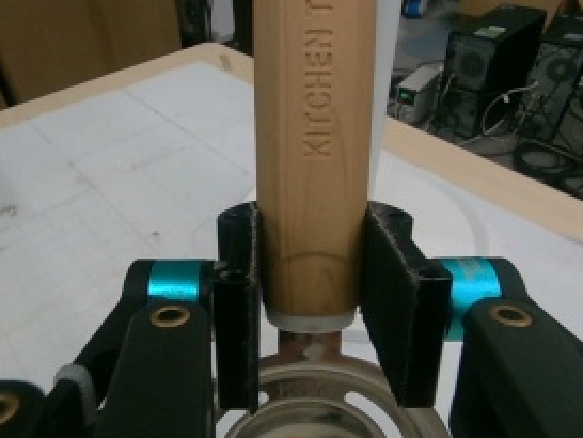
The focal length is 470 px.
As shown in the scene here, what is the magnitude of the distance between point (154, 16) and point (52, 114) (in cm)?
156.0

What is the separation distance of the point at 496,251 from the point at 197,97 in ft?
1.340

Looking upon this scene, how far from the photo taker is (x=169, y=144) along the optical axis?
513 mm

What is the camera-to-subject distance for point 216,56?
0.740 metres

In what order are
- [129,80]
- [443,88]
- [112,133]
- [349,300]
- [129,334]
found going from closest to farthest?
[129,334], [349,300], [112,133], [129,80], [443,88]

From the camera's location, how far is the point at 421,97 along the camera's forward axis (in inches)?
69.16

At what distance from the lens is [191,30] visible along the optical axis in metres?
2.192

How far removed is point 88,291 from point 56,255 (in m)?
0.058

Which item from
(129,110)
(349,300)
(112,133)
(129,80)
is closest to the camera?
(349,300)

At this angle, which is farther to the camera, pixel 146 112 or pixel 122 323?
pixel 146 112

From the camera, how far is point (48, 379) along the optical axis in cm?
29.1

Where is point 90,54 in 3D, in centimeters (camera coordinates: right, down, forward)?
(-80.7, -66.1, 181.6)

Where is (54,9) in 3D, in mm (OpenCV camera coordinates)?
(-870, -768, 1647)

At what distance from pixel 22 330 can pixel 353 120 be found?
1.061 ft

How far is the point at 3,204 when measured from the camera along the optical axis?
436mm

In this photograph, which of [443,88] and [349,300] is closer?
[349,300]

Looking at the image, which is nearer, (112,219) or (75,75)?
(112,219)

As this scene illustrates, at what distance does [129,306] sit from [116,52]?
206.4cm

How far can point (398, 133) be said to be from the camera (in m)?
0.542

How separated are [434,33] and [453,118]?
1.078 m

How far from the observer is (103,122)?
55.7cm

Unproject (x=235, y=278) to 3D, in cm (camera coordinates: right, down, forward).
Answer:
(-0.9, 1.0, 7.6)

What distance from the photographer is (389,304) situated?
0.086m
